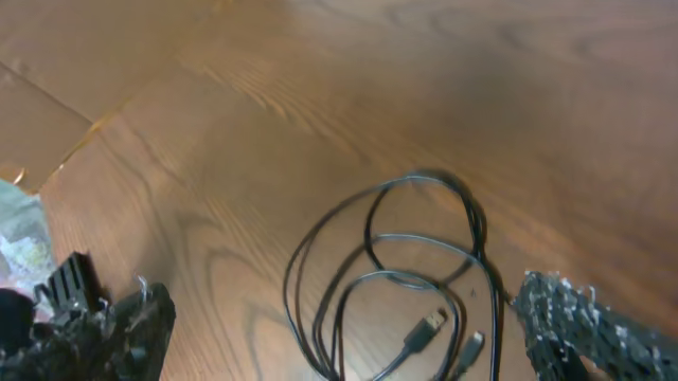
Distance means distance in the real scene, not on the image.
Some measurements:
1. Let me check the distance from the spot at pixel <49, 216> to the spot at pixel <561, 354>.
906 millimetres.
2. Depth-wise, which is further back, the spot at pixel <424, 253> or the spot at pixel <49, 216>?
The spot at pixel <49, 216>.
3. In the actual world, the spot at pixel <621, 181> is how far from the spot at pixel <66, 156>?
1033 millimetres.
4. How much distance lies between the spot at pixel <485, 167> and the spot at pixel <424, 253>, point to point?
110 millimetres.
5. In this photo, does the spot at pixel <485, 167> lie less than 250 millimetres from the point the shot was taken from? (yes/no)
No.
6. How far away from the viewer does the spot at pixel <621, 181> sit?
294 millimetres.
